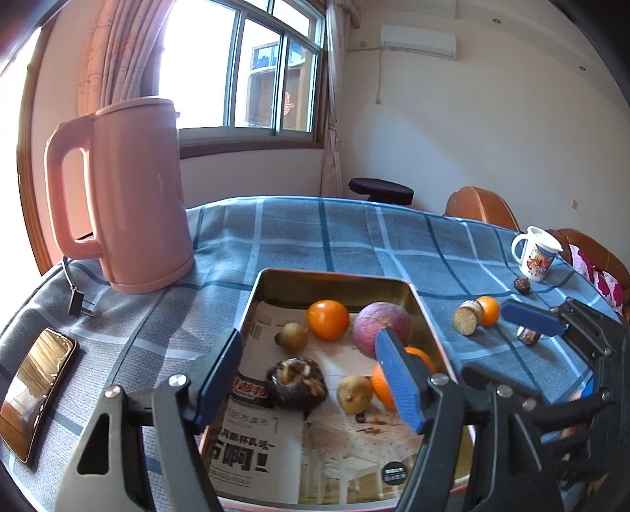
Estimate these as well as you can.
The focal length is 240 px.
Q: If the robot finishes with the pink kettle and moves on to the small orange fruit near (327,317), is its sideways motion in the image to the right or left?
A: Right.
Q: If you tore the picture into two strips with a vertical tear separating the small orange fruit near (327,317) from the pink kettle, which strip would the small orange fruit near (327,317) be on, the right or left strip?
A: Right.
